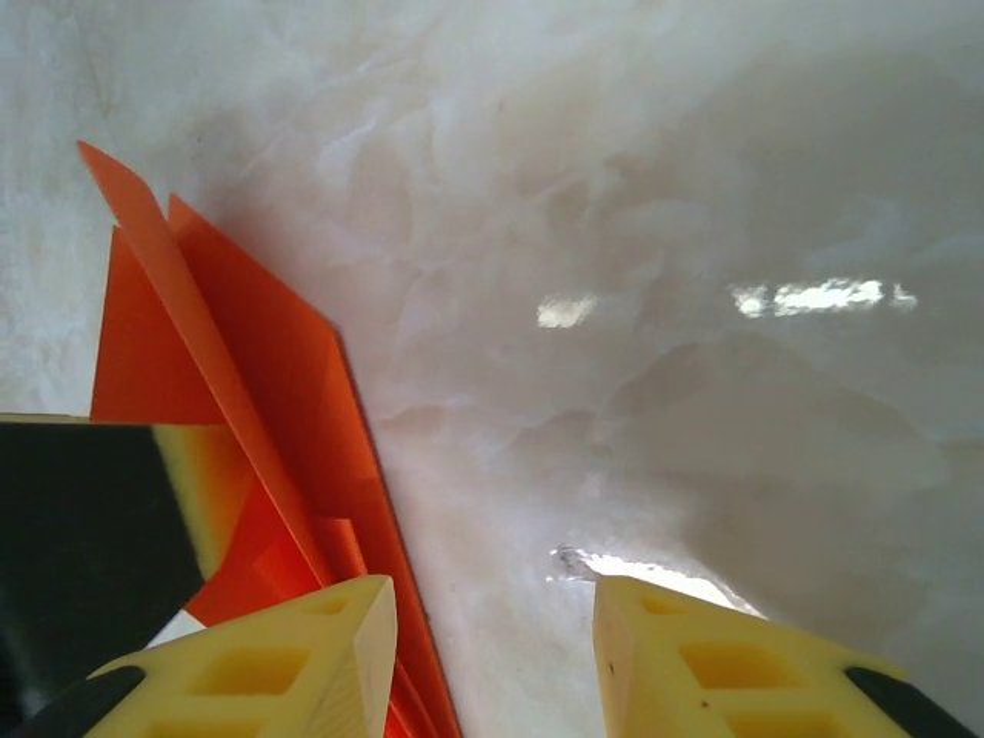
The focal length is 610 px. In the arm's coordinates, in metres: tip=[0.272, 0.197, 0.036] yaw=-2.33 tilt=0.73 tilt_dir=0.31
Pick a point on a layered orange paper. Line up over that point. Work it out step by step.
Layered orange paper: at (209, 346)
Spot straight below the gripper: (588, 544)
Error right in the image ≈ -0.100 m
Error up in the image ≈ 0.035 m
Image right, in the arm's axes = (cos(yaw), sin(yaw)) = (cos(-2.33), sin(-2.33)) = (-0.688, -0.725)
Image up, in the arm's axes = (-sin(yaw), cos(yaw)) = (0.725, -0.688)
Move = error right · image right + error up · image up = -0.100 · (-0.688, -0.725) + 0.035 · (0.725, -0.688) = (0.094, 0.048) m
New position = tip + move = (0.272, 0.197) + (0.094, 0.048) = (0.366, 0.245) m
Length of the move = √(0.094² + 0.048²) = 0.106 m
Lined up already (within 0.02 m)? 0.106 ≥ 0.02, so no
